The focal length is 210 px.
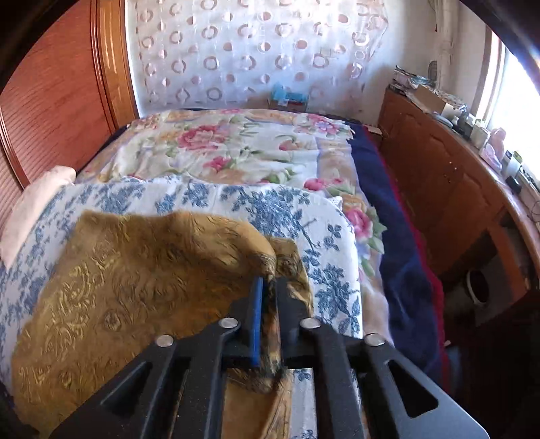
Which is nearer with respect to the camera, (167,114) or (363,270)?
(363,270)

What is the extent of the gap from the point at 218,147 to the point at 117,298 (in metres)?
0.782

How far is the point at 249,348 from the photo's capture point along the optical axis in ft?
0.230

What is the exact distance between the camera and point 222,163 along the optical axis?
2.338 ft

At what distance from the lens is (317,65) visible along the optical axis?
4.162 ft

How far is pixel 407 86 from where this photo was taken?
3.454ft

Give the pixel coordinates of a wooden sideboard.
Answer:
(449,182)

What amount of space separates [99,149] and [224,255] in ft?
4.074

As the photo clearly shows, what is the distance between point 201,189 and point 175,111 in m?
1.178

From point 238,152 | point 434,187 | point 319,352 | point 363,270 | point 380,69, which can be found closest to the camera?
point 319,352

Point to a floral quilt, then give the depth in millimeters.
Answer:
(243,145), 823 millimeters

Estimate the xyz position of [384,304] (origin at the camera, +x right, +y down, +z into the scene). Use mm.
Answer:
(270, 170, 425)

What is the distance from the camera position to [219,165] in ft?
2.312

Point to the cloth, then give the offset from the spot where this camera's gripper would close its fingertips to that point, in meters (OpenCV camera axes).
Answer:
[141, 280], offset (-0.112, 0.005, 0.026)

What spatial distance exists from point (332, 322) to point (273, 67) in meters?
1.834

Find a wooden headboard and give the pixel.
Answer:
(50, 94)

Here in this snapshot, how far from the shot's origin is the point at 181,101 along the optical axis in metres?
1.572

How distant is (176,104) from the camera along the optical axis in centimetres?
159.4

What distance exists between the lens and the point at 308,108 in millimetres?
1555

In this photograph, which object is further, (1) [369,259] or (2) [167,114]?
(2) [167,114]

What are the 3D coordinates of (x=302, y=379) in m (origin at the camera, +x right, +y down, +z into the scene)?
(0.024, 0.111, 0.130)
